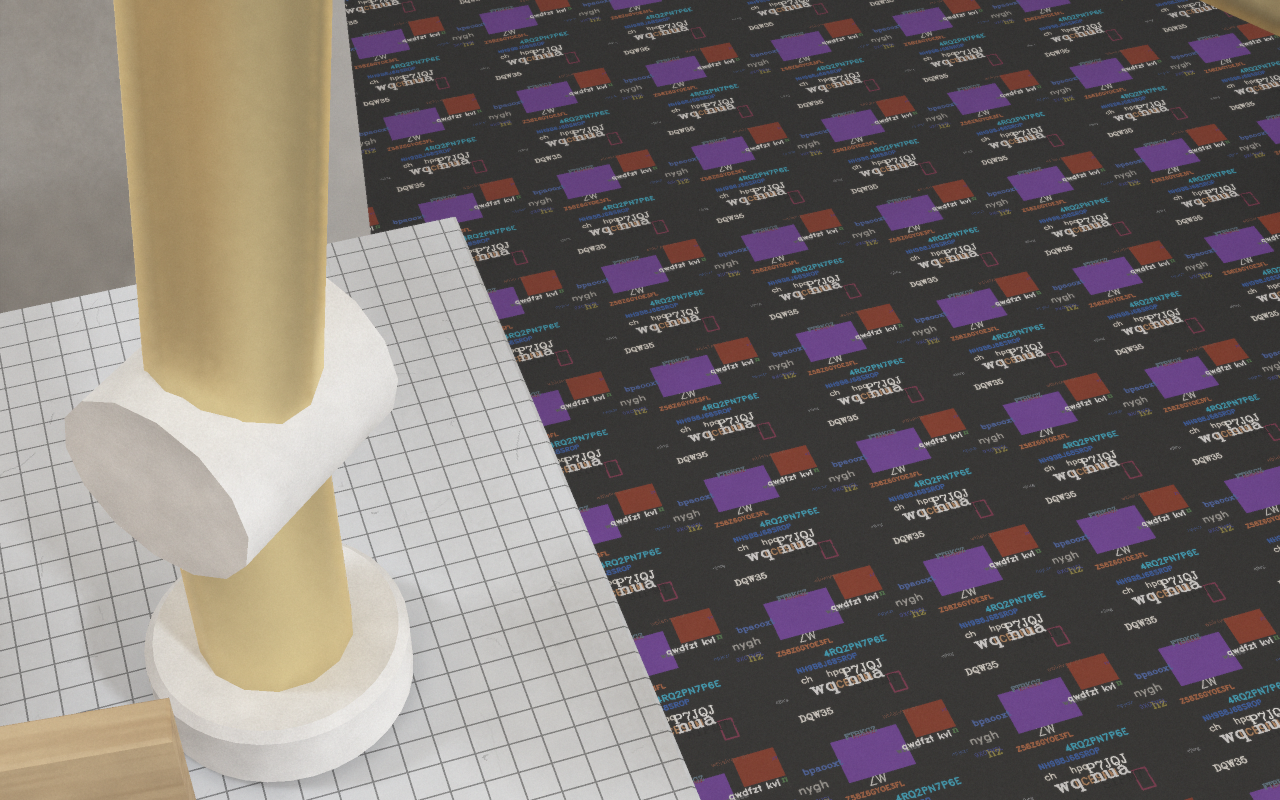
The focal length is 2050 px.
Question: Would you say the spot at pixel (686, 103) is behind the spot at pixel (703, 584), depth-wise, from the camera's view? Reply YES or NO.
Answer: YES.

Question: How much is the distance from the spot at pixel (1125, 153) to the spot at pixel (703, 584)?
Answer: 2.6 feet.

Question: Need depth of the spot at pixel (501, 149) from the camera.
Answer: 7.4 feet.

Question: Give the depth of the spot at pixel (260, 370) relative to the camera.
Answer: 2.3 feet.

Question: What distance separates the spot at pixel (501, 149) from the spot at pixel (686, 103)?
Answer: 0.7 feet.

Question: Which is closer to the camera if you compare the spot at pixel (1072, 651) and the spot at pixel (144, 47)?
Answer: The spot at pixel (144, 47).

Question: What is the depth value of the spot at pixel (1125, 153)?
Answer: 7.4 feet.

